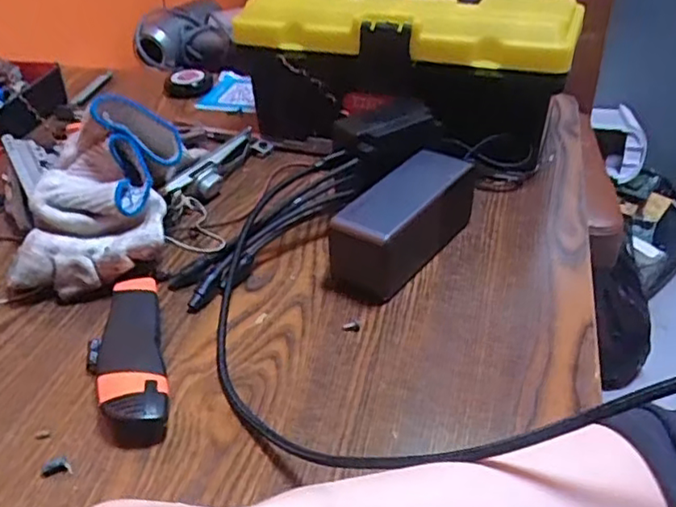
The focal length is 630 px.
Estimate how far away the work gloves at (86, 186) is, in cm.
46.5
